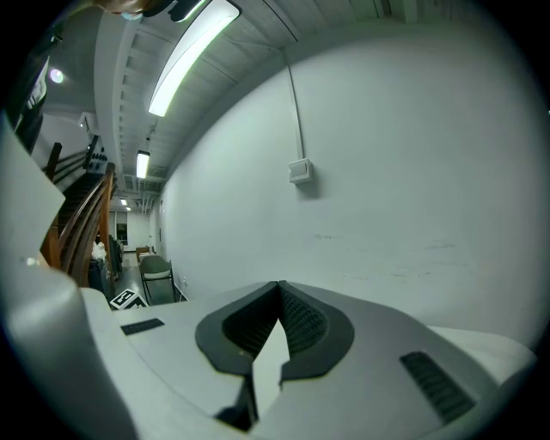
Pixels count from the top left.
| viewer distance to the spot at (335, 219) | 445 mm |
| closest between the spot at (283, 203) and the spot at (375, 264) | the spot at (375, 264) |
| 3D distance between the spot at (375, 264) and the spot at (335, 219) | 209 mm |
| the spot at (345, 245) z-depth | 422 mm |
| the spot at (243, 239) / the spot at (345, 245) distance | 521 mm |
| the spot at (243, 239) camera distance | 719 mm |
| which farther the spot at (258, 168) vs the spot at (216, 235) | the spot at (216, 235) |
